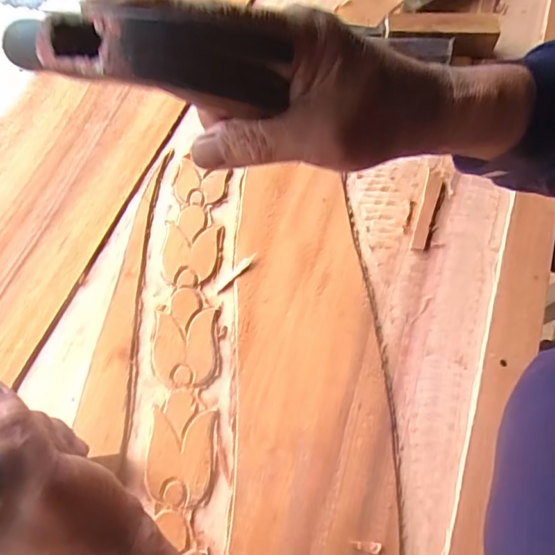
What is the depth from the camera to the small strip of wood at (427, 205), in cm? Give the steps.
Edge pixels: (438, 171), (416, 252)
Physical span across the line of sight ≈ 8.5 cm
Span in the image = √((438 − 416)² + (252 − 171)²) = 84 px
Focal length ≈ 500 px
Depth = focal length × physical span / span in the image = 500 × 8.5 / 84 = 50.6 cm
